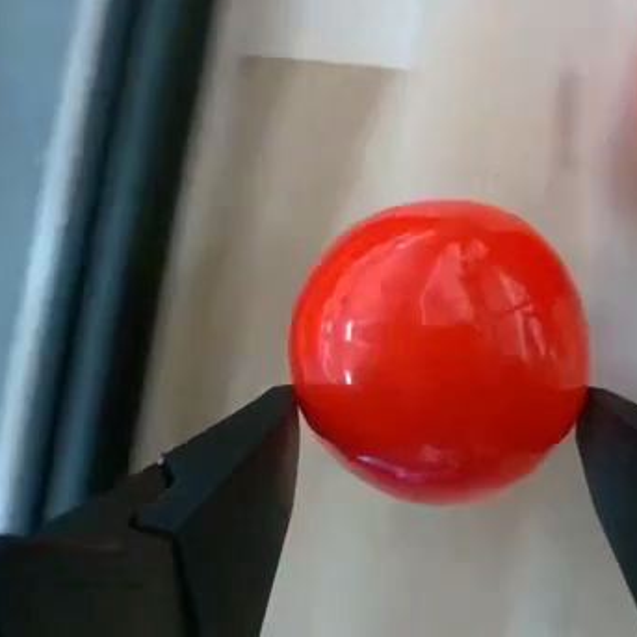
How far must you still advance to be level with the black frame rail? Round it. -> 5 cm.
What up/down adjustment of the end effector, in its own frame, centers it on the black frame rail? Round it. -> 3 cm up.
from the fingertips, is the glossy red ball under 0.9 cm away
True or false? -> False.
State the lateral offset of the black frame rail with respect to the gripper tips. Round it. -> 7 cm left.
